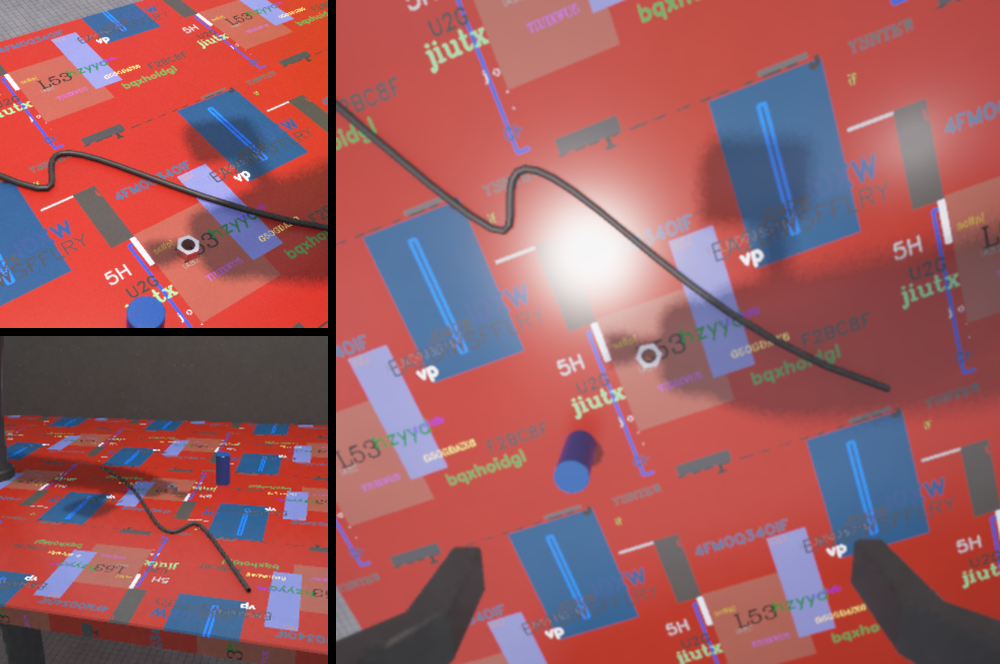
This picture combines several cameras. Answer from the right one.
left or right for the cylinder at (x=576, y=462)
left

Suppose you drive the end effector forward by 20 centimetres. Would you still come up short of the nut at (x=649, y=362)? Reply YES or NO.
YES

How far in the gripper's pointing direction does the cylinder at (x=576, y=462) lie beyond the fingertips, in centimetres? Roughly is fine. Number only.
23

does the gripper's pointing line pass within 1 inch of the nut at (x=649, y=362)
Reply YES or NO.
YES

